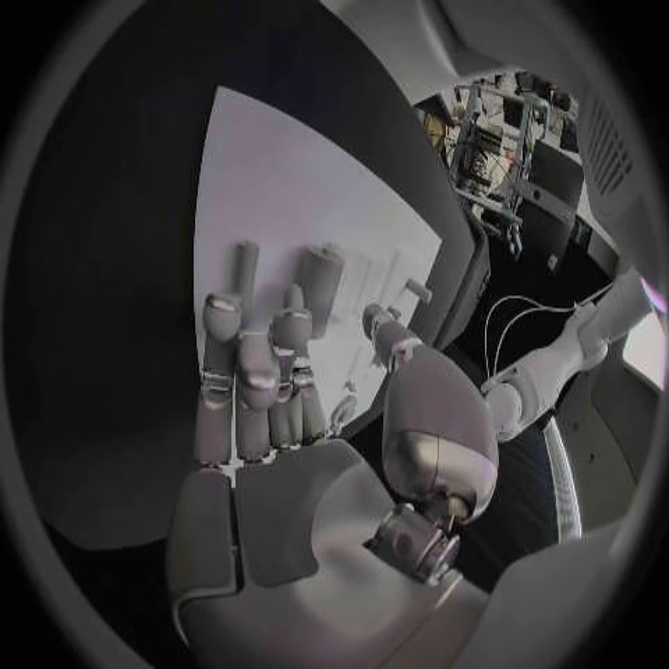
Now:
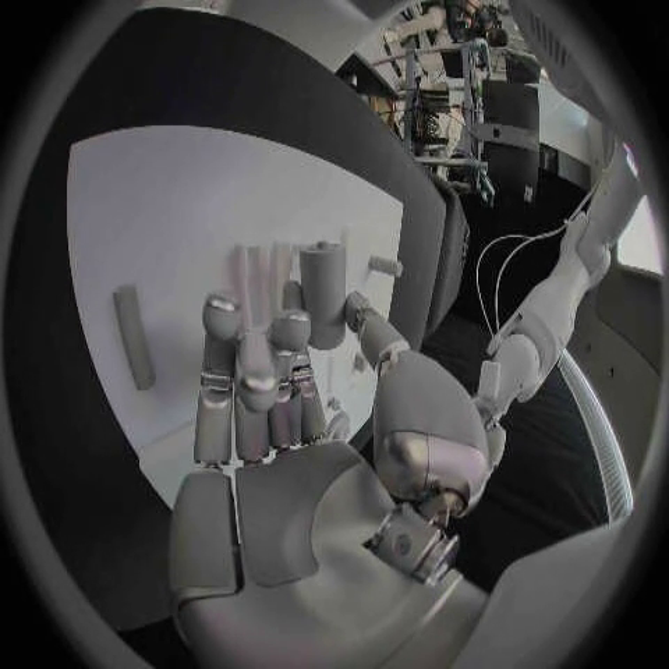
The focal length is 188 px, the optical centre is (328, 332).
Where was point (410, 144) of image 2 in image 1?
[455, 174]
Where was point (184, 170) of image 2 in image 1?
[308, 169]
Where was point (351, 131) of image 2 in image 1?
[420, 174]
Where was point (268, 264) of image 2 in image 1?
[343, 263]
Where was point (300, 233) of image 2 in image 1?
[369, 247]
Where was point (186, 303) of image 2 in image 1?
[281, 272]
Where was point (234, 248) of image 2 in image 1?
[326, 244]
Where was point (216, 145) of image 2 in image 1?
[334, 159]
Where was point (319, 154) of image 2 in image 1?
[395, 188]
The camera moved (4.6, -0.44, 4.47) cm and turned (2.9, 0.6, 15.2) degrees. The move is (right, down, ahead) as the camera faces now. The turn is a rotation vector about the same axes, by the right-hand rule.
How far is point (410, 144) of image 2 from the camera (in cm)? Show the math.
In image 1: (455, 174)
Lens distortion: too large to triangulate
Estimated depth ≈ 80.3 cm
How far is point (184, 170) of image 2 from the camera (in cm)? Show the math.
In image 1: (308, 169)
Lens distortion: too large to triangulate
Estimated depth ≈ 7.5 cm
